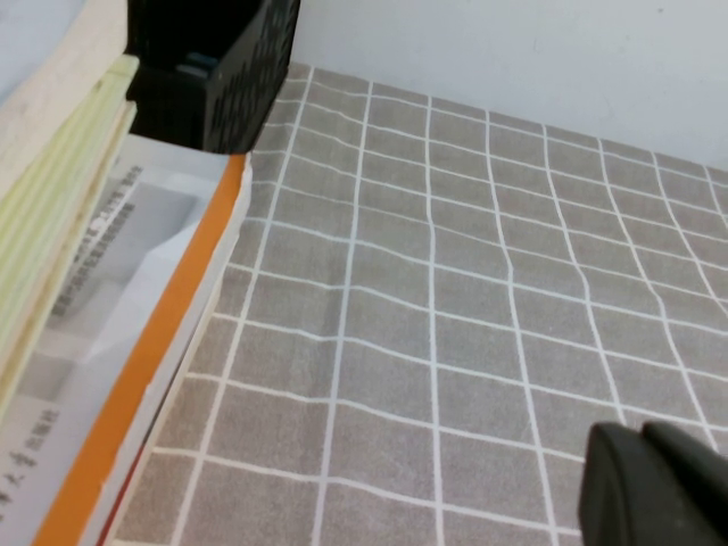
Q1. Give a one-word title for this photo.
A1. Tabletop

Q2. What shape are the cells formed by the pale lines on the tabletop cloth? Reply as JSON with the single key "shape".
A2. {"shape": "rectangular"}

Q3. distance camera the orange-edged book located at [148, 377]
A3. 6.9 in

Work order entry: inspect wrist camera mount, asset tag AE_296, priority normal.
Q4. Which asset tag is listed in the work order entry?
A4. AE_296

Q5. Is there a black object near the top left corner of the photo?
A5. Yes, a black object is there.

